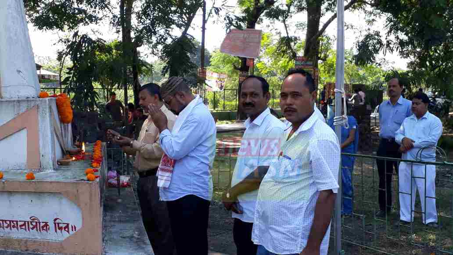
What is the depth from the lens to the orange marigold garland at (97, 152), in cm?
473.6
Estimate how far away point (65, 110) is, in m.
4.594
